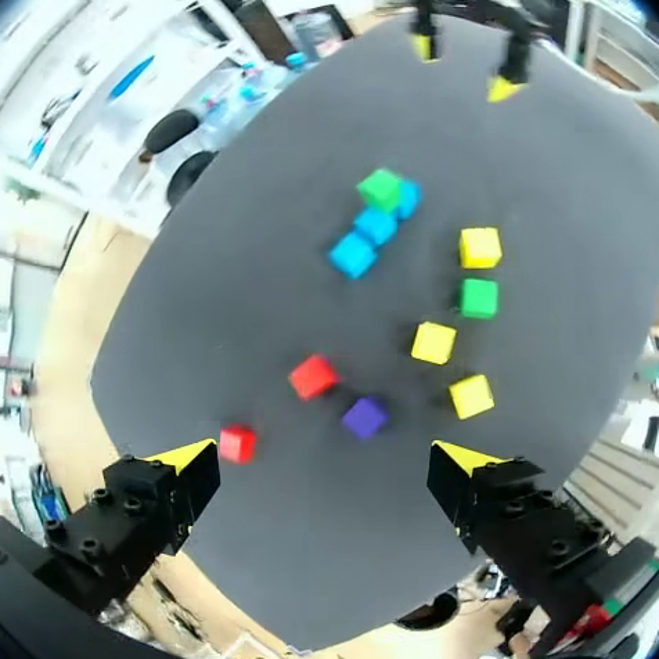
Is the purple cube seen at (366, 416) more than 9 cm in width?

No.

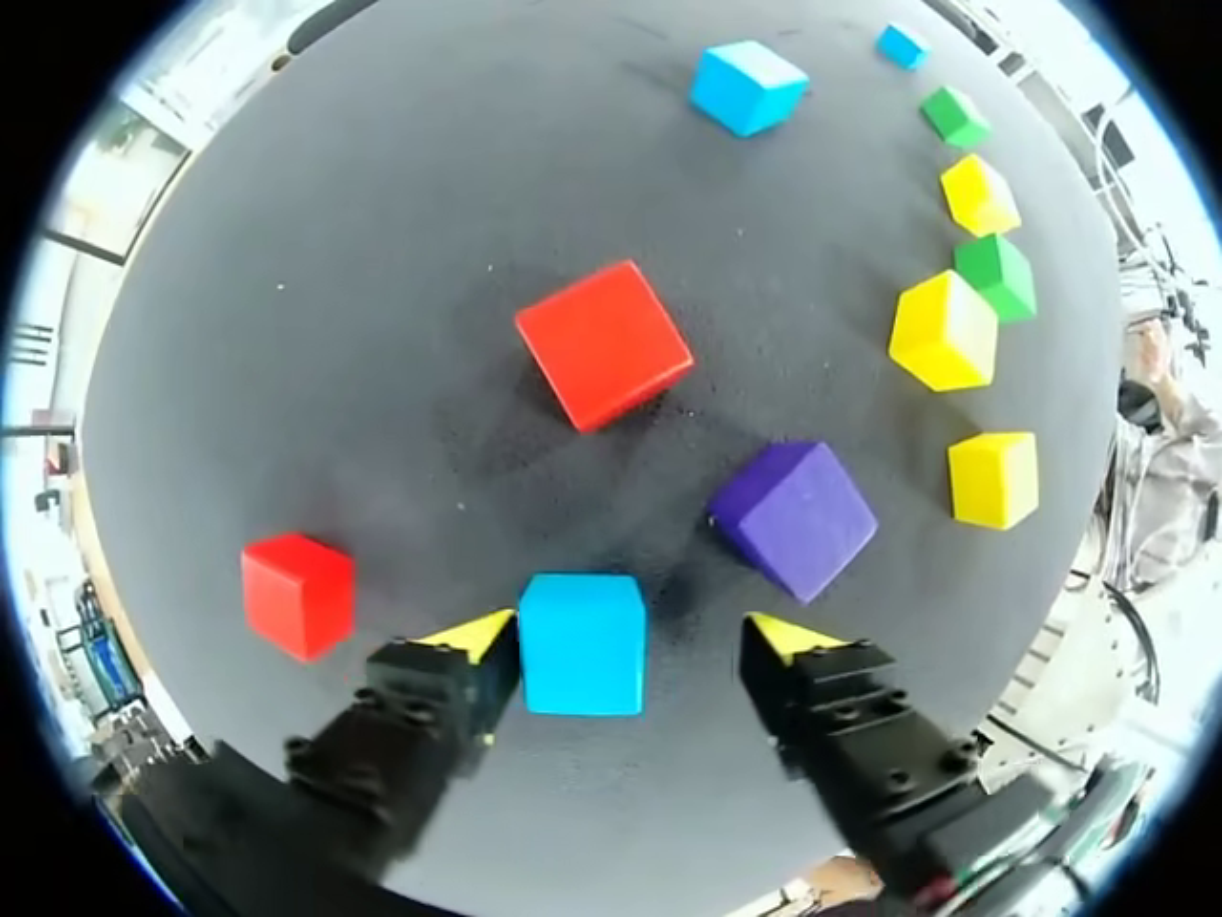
Is the red cube seen at (604, 342) more than 1.5 cm in width?

Yes.

